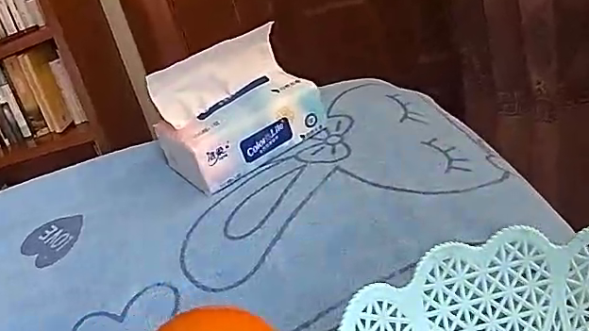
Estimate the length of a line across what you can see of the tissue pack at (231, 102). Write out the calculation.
Real size ~ 10.9 cm
Opposite edges: (205, 49), (262, 165)
Size in pixels = sqrt((262 - 205)**2 + (165 - 49)**2) = 129 px
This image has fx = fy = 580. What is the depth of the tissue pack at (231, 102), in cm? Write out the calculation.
Distance = focal length * real size / size in pixels = 580 * 10.9 / 129 = 49.0 cm
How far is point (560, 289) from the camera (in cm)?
23.5
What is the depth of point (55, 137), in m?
1.375
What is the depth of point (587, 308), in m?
0.229
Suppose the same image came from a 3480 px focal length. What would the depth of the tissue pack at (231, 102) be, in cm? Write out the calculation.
Distance = focal length * real size / size in pixels = 3480 * 10.9 / 129 = 294.0 cm
